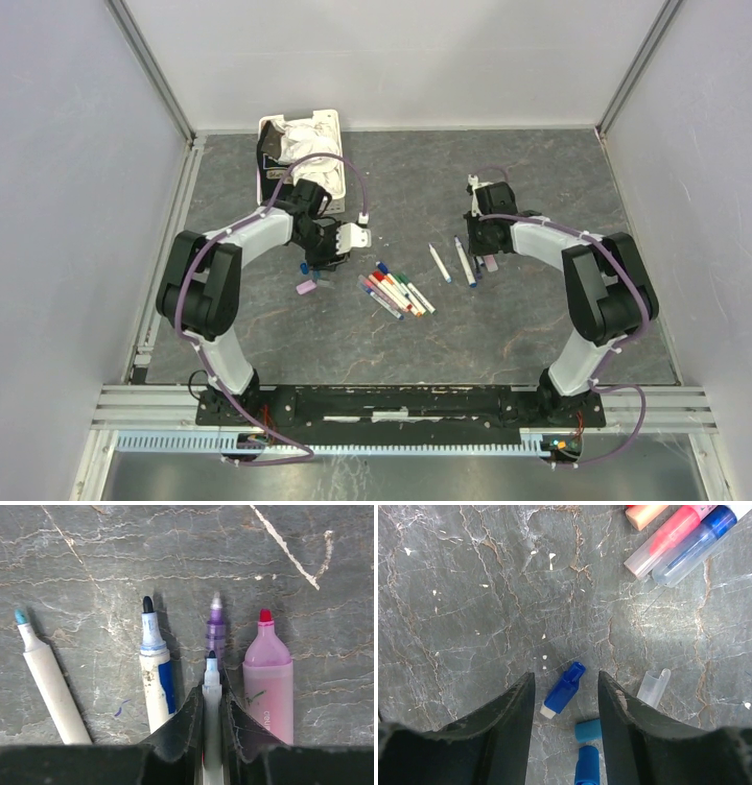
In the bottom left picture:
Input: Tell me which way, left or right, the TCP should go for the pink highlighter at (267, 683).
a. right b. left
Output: a
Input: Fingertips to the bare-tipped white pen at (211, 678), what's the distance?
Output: 0.019 metres.
